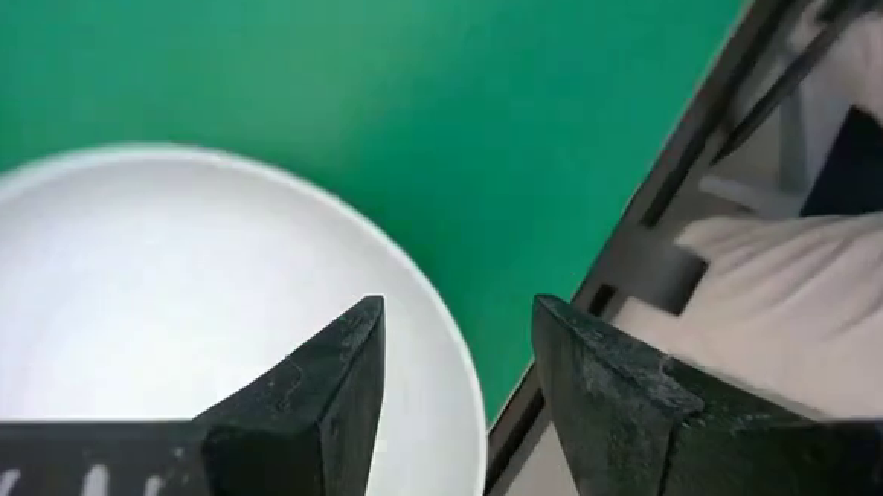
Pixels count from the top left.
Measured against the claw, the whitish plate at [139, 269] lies left.
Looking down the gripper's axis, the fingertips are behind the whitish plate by 70 mm.
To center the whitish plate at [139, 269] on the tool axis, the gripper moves 113 mm left and 21 mm down.
